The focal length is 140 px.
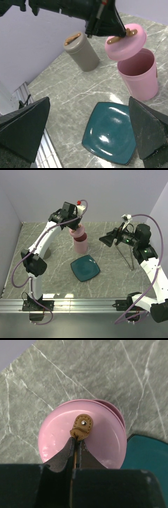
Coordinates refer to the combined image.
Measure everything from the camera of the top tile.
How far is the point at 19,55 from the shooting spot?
778 mm

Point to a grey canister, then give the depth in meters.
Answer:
(83, 53), 0.580 meters

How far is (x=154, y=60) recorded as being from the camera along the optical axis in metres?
0.351

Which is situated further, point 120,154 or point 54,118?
point 54,118

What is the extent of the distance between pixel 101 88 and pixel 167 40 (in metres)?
0.339

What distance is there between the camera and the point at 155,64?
1.172 feet

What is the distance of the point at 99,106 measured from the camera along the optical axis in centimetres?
51.8

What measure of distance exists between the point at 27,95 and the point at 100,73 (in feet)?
1.471

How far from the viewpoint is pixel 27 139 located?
10.5cm

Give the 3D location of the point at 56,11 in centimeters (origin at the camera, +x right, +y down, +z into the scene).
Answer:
(-5.1, -13.6, 25.9)

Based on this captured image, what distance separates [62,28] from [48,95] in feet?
1.297

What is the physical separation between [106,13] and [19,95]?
2.422 ft

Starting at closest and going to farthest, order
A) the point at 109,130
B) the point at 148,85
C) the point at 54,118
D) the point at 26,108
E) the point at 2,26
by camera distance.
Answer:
the point at 26,108
the point at 148,85
the point at 109,130
the point at 54,118
the point at 2,26

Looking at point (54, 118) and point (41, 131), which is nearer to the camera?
point (41, 131)

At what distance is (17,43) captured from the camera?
2.418 ft

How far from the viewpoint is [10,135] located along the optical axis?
0.277 feet

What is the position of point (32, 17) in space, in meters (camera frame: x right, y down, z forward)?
(-0.261, -0.335, 0.706)

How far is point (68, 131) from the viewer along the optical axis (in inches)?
21.88
